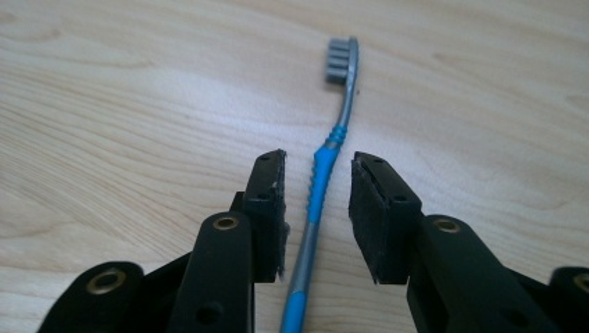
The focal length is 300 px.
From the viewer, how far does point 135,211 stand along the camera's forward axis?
0.499 feet

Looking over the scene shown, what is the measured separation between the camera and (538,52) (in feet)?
0.578

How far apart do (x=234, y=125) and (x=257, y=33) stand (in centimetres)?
6.1

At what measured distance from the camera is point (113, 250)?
14.7 centimetres

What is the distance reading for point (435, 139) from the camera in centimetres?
16.1

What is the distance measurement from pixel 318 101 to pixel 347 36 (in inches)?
1.87

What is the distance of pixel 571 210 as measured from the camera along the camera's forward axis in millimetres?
150

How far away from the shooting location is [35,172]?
159mm

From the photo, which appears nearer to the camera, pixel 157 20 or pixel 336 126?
pixel 336 126

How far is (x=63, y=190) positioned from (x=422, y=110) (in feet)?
0.644

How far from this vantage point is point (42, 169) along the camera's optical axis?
0.522ft

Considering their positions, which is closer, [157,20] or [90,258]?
[90,258]

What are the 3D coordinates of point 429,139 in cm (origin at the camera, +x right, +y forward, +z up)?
(7.3, 16.1, 1.4)

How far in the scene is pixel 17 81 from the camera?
0.572 ft

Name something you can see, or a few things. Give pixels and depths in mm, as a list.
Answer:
- toothbrush [320, 182]: 145 mm

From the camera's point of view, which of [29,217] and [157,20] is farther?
[157,20]

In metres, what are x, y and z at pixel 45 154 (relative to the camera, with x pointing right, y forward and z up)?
(-0.134, 0.161, 0.006)

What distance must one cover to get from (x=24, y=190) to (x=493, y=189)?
0.795 feet
